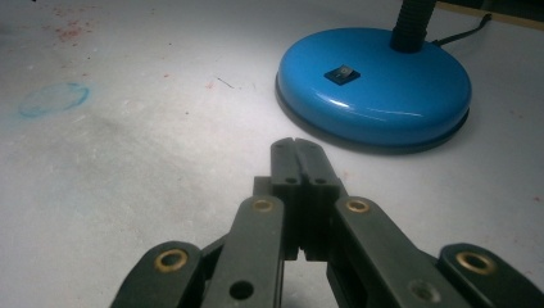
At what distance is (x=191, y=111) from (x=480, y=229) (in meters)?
0.190

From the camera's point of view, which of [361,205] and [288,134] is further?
[288,134]

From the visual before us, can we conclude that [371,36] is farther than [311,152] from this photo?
Yes

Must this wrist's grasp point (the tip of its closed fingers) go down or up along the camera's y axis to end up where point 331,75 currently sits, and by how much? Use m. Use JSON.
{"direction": "up", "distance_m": 0.060}

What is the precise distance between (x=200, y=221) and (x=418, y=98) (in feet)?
0.494

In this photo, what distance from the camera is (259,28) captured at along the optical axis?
312mm

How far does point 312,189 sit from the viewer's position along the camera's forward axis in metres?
0.077

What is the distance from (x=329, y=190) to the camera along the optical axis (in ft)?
0.252

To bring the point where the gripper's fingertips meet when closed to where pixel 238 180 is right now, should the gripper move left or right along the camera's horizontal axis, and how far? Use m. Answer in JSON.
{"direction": "left", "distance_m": 0.028}

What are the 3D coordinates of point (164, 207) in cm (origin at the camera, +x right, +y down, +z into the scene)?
(-5.7, 2.9, 14.8)

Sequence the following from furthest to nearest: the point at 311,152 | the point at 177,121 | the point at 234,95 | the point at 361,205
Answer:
the point at 234,95
the point at 177,121
the point at 311,152
the point at 361,205

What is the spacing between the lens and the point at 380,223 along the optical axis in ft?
0.210

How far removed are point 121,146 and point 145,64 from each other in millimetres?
109

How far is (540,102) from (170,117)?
0.923 ft

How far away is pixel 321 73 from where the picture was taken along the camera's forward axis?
7.63 inches

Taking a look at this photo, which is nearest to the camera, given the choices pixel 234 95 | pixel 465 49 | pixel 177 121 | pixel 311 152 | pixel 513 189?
pixel 311 152

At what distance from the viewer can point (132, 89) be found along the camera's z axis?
22.7cm

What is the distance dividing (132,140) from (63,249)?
2.99 inches

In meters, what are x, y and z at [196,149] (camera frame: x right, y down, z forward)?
(-0.048, -0.003, 0.179)

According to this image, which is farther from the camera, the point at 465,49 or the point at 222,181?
the point at 465,49

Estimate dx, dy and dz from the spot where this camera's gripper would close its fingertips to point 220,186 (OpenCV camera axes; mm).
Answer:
(-38, 12, 46)

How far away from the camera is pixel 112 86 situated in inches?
9.04

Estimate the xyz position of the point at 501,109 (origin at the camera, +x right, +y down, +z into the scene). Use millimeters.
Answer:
(172, -33, 207)

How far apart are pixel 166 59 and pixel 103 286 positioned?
8.05 inches

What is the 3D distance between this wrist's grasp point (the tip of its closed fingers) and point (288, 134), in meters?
0.080

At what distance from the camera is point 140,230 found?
0.139 meters

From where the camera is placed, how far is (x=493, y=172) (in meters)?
0.165
